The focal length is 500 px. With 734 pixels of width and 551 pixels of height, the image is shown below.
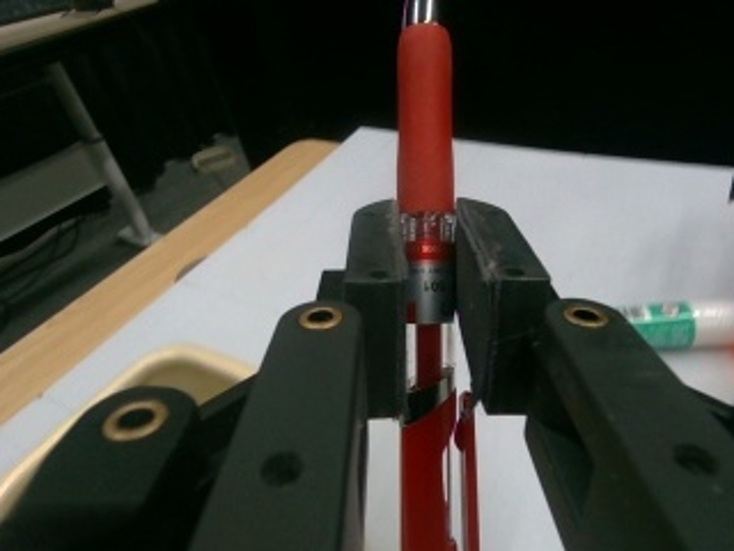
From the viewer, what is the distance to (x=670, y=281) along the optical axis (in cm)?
31.7

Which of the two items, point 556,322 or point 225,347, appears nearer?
point 556,322

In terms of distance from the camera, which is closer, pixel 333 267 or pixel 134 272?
pixel 333 267

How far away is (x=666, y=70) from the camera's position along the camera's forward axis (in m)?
0.644

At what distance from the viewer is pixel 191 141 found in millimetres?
2214

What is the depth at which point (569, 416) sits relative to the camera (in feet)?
0.214

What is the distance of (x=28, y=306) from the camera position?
1.593m

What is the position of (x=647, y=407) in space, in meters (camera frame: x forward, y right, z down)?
(0.052, 0.031, 0.014)

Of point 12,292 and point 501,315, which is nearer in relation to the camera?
point 501,315

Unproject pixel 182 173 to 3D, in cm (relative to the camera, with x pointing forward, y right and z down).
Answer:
(218.3, -78.4, -43.7)

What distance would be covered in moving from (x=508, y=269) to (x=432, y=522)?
0.050 meters

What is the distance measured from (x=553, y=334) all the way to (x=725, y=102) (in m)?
0.752

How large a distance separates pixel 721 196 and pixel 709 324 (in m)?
0.177

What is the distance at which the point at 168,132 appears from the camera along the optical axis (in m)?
2.105

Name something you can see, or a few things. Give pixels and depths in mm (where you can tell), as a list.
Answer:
- red pen [425, 113]: 92 mm
- cream container [159, 379]
- green-and-white marker [680, 322]: 260 mm

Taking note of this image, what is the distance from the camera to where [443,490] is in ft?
0.299

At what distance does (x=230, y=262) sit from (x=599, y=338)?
37.7 centimetres

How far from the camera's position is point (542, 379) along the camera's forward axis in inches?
2.85
